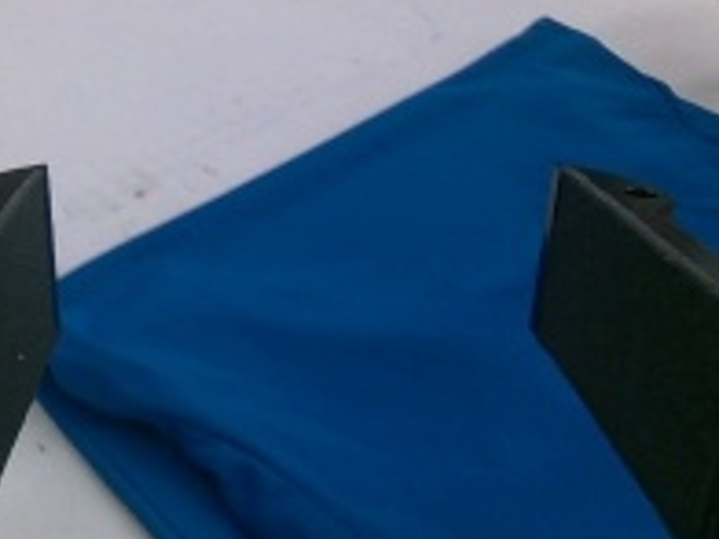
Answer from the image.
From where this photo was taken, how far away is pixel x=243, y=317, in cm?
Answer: Estimated at 25.7 cm.
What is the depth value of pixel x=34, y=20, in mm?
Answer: 385 mm, roughly.
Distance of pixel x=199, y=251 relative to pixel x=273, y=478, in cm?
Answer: I get 10.1 cm.
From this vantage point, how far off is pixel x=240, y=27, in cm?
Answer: Depth: 41.5 cm.
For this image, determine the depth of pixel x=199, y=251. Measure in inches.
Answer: 11.0 in.
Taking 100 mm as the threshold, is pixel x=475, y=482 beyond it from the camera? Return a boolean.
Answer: true
